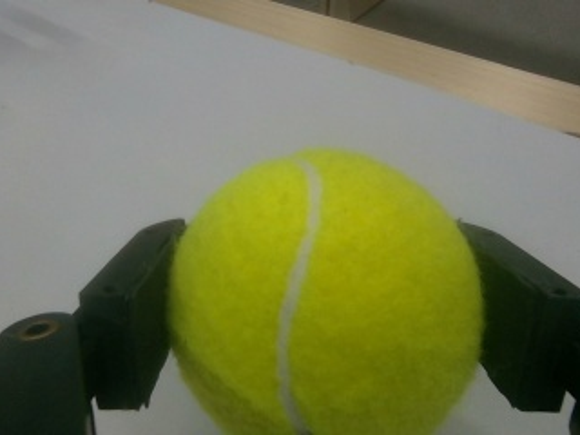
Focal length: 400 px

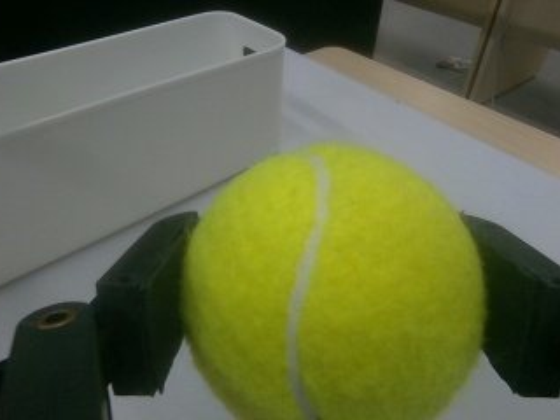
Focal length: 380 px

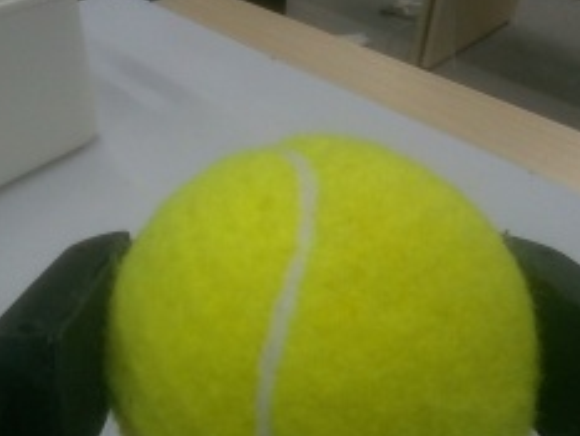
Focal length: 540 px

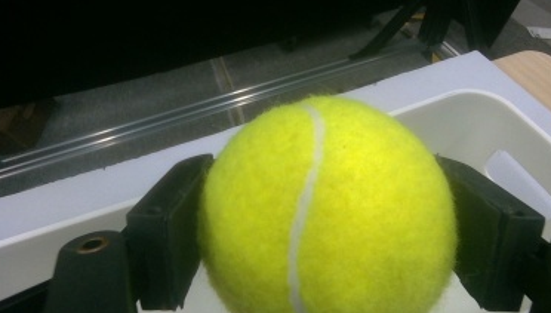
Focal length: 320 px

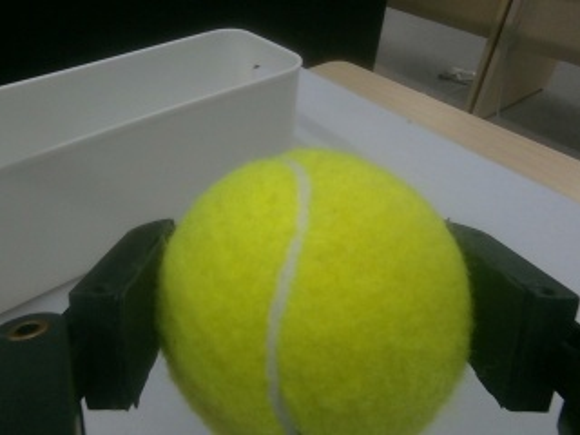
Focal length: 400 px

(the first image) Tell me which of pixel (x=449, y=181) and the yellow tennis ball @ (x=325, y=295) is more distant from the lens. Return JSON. {"result": "pixel (x=449, y=181)"}
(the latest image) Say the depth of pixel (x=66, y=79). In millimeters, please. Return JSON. {"result_mm": 251}
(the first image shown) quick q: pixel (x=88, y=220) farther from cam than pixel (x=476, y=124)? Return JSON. {"result": false}
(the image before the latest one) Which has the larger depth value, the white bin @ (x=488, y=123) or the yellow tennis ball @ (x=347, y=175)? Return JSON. {"result": "white bin"}
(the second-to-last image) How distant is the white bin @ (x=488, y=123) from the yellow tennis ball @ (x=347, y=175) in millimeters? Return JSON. {"result_mm": 142}
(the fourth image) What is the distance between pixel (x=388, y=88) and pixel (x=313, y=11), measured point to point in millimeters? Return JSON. {"result_mm": 984}
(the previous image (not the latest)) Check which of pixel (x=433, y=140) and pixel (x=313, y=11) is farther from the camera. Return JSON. {"result": "pixel (x=313, y=11)"}
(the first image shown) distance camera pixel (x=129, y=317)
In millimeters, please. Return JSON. {"result_mm": 64}
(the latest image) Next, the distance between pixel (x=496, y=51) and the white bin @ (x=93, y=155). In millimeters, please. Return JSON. {"result_mm": 1674}
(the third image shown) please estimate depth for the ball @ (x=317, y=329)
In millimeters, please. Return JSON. {"result_mm": 65}
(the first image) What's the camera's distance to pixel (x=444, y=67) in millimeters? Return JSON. {"result_mm": 306}
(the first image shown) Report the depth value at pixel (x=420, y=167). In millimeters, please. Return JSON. {"result_mm": 210}
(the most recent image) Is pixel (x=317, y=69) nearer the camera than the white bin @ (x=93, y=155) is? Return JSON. {"result": false}
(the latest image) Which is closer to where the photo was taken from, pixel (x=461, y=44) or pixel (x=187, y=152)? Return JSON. {"result": "pixel (x=187, y=152)"}
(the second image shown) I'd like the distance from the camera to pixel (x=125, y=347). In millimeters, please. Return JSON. {"result_mm": 65}
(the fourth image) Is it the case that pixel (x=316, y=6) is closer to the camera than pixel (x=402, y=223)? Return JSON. {"result": false}
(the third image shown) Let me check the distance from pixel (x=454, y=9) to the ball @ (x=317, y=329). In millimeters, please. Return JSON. {"result_mm": 1840}
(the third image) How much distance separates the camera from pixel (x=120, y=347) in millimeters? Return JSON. {"result_mm": 75}
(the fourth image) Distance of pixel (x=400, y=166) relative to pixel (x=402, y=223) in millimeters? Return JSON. {"result_mm": 12}
